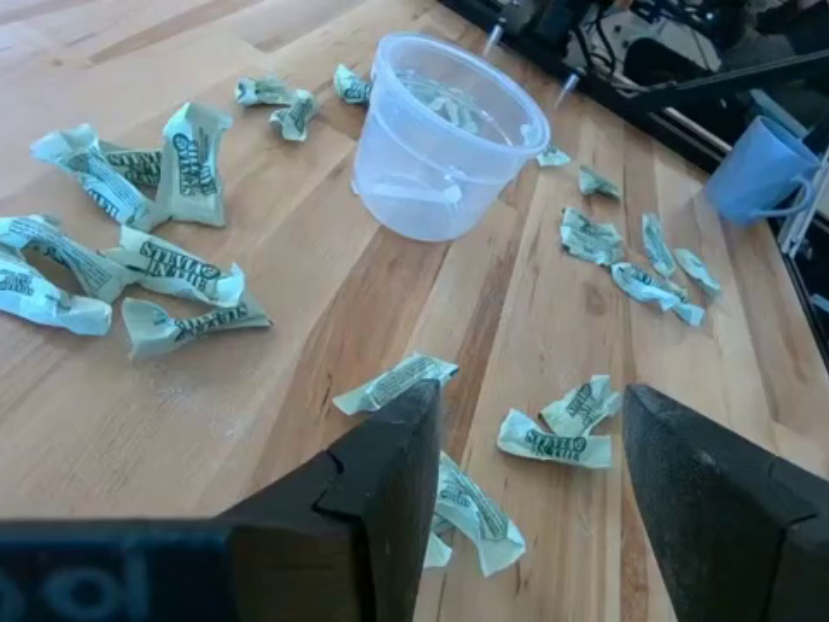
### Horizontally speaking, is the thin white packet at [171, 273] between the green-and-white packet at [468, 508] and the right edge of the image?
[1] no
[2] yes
[1] no

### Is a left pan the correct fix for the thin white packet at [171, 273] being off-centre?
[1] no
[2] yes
[2] yes

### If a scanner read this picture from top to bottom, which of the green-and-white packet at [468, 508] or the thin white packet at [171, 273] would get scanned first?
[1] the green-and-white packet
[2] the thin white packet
[2] the thin white packet

